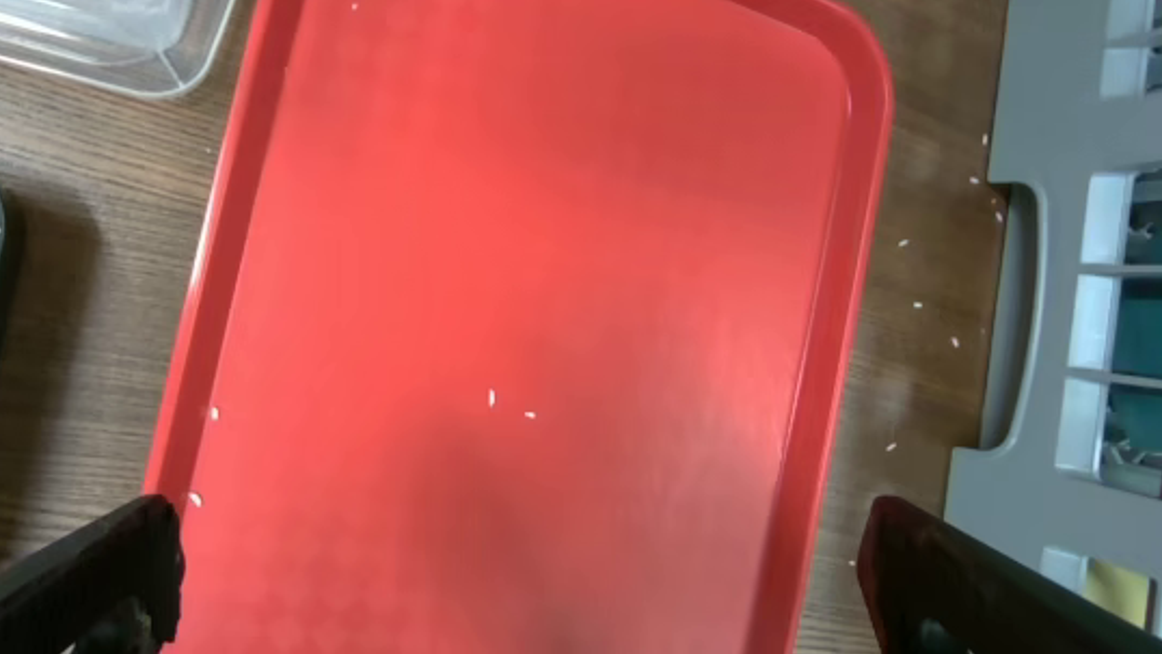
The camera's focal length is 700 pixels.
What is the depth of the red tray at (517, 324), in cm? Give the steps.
Actual size ≈ 29.8 cm
Edge pixels: (200, 248), (845, 370)
Size in the image = √((845 − 200)² + (370 − 248)²) = 656 px
Depth = focal length × actual size / size in the image = 700 × 29.8 / 656 = 31.8 cm
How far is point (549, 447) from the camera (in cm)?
31.3
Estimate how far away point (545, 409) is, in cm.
31.2
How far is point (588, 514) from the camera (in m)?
0.319
